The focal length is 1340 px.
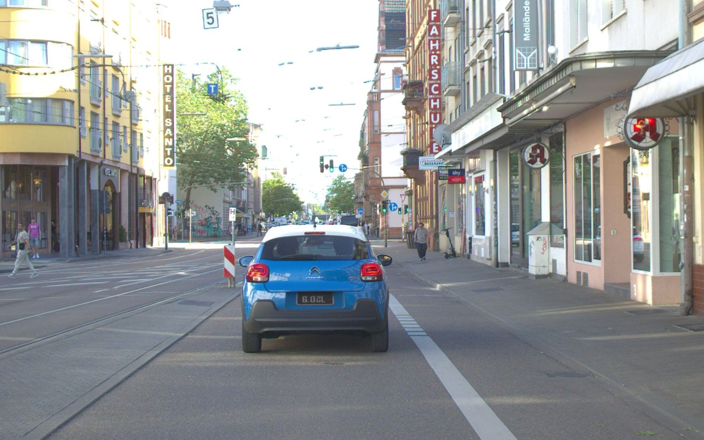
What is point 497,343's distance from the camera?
676 inches

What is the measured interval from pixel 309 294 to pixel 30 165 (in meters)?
54.7

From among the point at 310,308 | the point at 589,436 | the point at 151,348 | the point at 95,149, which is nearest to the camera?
the point at 589,436

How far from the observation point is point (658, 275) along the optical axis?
71.4 feet

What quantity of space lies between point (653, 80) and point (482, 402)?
1081 cm

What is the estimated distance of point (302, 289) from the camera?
1466 cm

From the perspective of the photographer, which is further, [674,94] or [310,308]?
[674,94]

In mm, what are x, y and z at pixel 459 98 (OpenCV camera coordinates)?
(4842, -5462, 60704)

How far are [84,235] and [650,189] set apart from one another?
158ft

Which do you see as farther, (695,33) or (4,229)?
(4,229)

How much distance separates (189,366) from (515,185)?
92.6 feet

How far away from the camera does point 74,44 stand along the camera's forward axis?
212ft

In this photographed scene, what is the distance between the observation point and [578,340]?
1725 cm

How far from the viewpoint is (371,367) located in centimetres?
1419

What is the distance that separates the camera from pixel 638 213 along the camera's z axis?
25075 mm

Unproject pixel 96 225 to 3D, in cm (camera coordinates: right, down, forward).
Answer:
(-1344, 31, 7058)

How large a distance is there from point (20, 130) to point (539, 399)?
54.8m

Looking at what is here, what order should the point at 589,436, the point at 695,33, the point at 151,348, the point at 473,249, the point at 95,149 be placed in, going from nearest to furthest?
the point at 589,436, the point at 151,348, the point at 695,33, the point at 473,249, the point at 95,149

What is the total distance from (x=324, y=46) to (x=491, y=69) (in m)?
8.39

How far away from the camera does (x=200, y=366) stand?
14.3m

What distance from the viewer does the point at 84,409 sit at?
1088cm

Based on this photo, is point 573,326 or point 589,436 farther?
point 573,326

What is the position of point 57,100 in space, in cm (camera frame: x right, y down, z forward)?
(-1402, -562, 6381)
